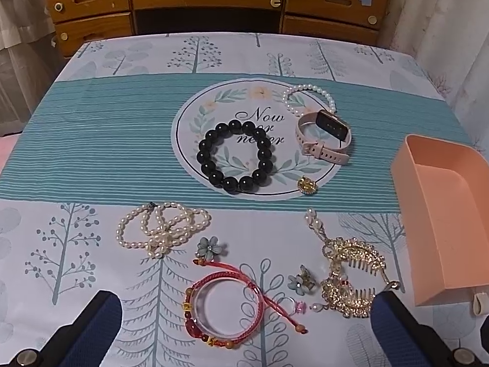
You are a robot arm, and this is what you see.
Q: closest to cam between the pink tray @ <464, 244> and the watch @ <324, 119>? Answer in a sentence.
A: It's the pink tray.
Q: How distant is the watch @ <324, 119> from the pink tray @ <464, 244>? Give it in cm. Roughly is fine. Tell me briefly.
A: Around 22 centimetres, point to point.
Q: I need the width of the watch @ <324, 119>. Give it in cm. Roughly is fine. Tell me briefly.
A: Close to 7 centimetres.
